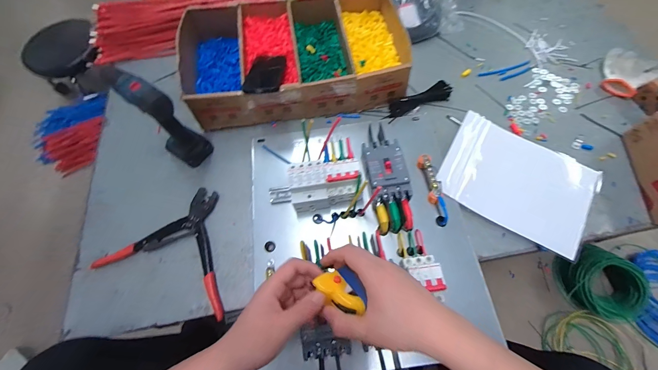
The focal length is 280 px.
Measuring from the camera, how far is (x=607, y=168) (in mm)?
622

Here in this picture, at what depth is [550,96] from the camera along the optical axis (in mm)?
725

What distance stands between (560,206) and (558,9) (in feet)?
2.340

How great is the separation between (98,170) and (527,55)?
113.4 cm

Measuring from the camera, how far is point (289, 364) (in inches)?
18.58

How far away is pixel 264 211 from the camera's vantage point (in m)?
0.585

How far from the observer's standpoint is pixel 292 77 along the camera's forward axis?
26.28 inches

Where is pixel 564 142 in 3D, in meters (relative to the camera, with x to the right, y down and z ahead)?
(0.559, -0.102, 0.661)

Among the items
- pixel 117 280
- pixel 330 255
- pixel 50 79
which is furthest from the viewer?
pixel 50 79

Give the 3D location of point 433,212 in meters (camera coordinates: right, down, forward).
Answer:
(0.213, 0.057, 0.568)

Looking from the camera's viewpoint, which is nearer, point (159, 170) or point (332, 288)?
point (332, 288)

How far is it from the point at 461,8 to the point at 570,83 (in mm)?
377

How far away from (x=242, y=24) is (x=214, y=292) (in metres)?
0.628

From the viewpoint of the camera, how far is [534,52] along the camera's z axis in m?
0.785

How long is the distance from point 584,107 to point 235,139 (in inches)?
34.29

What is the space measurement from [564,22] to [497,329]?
36.55 inches

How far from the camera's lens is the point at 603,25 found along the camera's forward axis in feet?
2.712

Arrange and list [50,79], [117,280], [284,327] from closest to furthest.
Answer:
[284,327] → [117,280] → [50,79]

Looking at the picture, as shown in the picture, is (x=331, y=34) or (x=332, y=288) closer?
(x=332, y=288)

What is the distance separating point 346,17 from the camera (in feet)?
2.461

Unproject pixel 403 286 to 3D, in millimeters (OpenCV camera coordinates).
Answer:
(80, 109, 299)

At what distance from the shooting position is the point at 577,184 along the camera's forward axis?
54.8 cm

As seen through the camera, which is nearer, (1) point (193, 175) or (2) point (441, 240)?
(2) point (441, 240)
